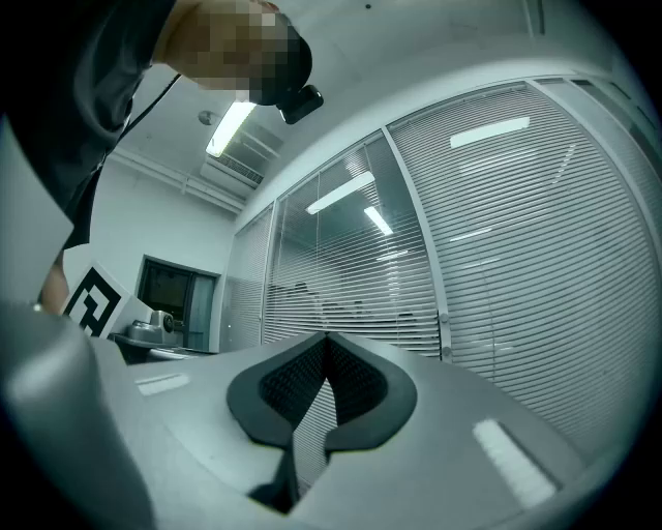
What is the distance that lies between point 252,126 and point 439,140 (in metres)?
2.708

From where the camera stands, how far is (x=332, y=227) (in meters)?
0.912

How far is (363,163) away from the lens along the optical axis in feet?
2.916

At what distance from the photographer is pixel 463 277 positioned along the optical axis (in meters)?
0.448

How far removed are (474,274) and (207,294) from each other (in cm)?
310.4

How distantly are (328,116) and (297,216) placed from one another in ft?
4.366

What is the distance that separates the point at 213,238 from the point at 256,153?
168.2 cm

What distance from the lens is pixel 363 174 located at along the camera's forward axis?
867 millimetres

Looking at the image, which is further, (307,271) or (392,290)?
(307,271)

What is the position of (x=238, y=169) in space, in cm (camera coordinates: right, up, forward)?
(-141.8, 140.1, 199.2)

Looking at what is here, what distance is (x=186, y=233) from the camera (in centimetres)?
188.2

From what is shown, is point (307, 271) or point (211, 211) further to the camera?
point (211, 211)

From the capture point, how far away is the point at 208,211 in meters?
2.200

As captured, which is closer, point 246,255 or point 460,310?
point 460,310

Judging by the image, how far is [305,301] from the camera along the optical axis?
0.888m

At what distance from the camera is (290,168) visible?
1552 millimetres

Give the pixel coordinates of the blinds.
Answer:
[497, 239]

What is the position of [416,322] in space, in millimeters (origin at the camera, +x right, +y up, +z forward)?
(316, -229, 513)
